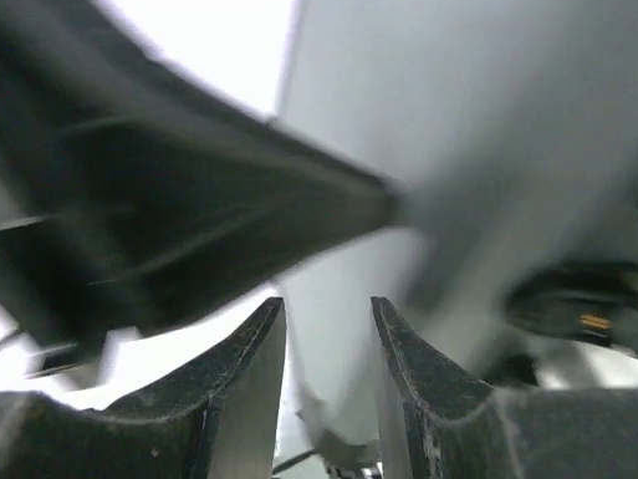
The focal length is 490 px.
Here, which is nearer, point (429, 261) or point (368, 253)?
point (429, 261)

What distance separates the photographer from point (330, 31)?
0.229 m

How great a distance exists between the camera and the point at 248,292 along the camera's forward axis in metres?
0.146

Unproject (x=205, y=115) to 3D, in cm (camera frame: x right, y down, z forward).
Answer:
(-2.7, -3.0, 11.8)

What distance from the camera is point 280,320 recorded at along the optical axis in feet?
0.417

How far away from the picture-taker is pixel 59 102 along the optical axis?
0.101 m

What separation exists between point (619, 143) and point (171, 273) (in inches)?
4.61

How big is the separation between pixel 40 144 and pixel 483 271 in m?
0.112

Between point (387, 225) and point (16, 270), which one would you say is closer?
point (16, 270)

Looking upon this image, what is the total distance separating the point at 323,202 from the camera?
0.465 ft

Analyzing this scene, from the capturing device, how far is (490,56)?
4.69 inches

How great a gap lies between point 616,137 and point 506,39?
3.4 cm

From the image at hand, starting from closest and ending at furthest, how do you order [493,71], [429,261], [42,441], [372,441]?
1. [42,441]
2. [493,71]
3. [429,261]
4. [372,441]

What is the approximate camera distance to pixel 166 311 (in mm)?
136

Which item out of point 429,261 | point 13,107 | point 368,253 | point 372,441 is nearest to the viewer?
point 13,107

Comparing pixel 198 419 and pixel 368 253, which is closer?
pixel 198 419

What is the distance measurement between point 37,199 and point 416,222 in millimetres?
103

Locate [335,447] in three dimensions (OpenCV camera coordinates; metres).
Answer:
(0.008, 0.098, 0.230)

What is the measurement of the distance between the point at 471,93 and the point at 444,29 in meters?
0.024

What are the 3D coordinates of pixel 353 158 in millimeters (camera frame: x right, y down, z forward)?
(15, -34, 203)

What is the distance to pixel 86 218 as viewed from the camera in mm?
110

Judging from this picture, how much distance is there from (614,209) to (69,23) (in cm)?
13.3

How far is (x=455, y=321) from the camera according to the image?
0.151 metres
